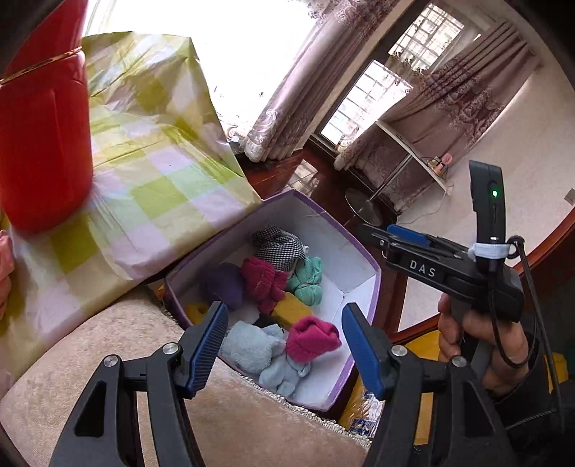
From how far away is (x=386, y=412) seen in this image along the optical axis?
4.7cm

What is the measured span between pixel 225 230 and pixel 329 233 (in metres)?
0.227

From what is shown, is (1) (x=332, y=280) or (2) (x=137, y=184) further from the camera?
(1) (x=332, y=280)

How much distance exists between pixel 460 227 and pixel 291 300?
116.0cm

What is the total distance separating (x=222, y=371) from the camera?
0.142 m

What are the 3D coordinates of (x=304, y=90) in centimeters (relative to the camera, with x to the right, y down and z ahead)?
(11.5, -85.1, 97.3)

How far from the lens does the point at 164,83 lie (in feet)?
0.870

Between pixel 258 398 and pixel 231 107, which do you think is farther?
pixel 231 107

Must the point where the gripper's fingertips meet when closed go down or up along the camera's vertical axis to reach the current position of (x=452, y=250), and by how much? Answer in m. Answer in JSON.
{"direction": "up", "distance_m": 0.032}

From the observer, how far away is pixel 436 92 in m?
1.002

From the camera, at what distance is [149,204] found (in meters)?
0.217

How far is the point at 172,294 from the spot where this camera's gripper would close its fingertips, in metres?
0.135

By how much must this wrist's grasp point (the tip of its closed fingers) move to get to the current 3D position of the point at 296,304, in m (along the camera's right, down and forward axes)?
(0.023, 0.064, 0.246)

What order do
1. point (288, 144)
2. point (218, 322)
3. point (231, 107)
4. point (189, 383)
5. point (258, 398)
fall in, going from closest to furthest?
point (189, 383) < point (218, 322) < point (258, 398) < point (231, 107) < point (288, 144)

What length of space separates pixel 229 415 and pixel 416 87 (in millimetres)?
1885

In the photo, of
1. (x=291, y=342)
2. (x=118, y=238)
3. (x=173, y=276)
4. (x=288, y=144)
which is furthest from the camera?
(x=288, y=144)

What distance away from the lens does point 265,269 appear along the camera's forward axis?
0.346 metres

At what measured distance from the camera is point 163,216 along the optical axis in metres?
0.218

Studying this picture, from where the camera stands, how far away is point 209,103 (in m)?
0.286

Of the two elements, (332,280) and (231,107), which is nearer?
(332,280)

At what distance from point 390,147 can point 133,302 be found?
2.087 metres

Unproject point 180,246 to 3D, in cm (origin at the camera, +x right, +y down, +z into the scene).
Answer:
(-10.6, -0.2, 21.3)

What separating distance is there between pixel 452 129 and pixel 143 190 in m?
1.955

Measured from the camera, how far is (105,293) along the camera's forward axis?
146 mm

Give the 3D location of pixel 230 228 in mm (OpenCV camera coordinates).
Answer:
(-74, -27, 303)

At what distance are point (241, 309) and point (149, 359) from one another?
29.0 cm

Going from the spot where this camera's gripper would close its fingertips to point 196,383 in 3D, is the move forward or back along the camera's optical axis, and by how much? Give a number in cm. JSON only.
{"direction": "back", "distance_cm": 6.7}
